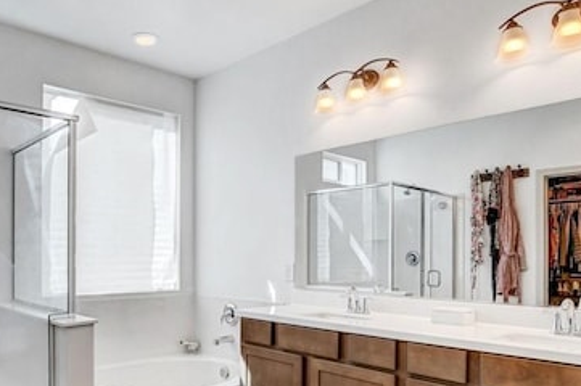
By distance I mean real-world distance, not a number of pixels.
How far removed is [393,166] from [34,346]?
7.31ft

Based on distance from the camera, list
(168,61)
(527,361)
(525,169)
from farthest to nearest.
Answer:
(168,61), (525,169), (527,361)

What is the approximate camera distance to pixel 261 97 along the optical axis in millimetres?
3688

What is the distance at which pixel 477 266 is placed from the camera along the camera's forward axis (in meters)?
2.53

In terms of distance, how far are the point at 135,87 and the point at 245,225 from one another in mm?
1374

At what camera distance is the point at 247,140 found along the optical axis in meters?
3.75

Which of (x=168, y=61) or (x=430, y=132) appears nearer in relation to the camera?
(x=430, y=132)

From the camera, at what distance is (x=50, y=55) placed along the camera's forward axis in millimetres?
3300

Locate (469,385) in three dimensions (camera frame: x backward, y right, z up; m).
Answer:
(-2.01, 0.71, -0.78)

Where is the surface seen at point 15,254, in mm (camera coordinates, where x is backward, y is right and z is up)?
(-2614, -1589, -352)

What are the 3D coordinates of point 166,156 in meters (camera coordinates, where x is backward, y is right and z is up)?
(-4.01, -1.04, 0.30)

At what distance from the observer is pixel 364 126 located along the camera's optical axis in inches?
122

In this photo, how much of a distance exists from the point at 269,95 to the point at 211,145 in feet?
2.30

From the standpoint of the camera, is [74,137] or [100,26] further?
[100,26]

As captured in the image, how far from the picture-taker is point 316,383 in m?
2.49

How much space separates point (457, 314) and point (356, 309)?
605mm

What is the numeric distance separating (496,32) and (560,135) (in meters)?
0.60

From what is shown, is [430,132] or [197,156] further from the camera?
[197,156]

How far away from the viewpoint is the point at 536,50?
2.49 meters

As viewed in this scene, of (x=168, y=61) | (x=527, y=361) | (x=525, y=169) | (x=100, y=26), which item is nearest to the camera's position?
(x=527, y=361)

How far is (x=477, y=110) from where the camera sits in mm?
2640

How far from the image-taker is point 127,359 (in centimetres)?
345

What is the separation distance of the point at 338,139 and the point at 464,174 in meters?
0.84
